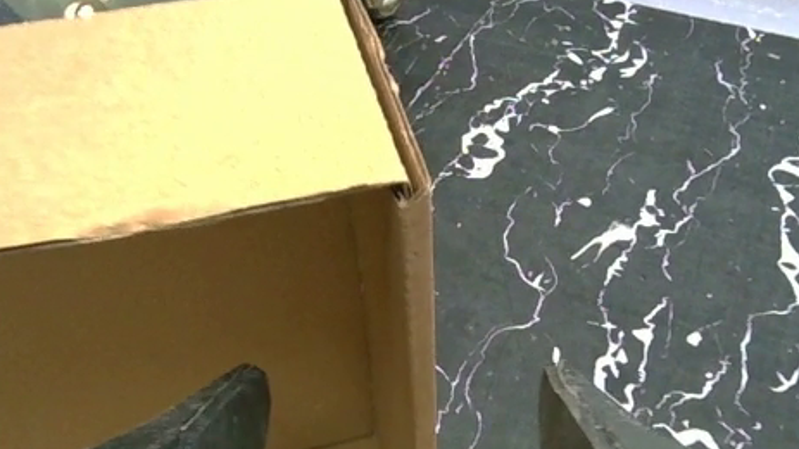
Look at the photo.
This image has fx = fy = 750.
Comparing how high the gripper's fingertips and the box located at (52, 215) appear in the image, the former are lower.
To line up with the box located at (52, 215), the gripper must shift left.
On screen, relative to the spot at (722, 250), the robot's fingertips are lower.
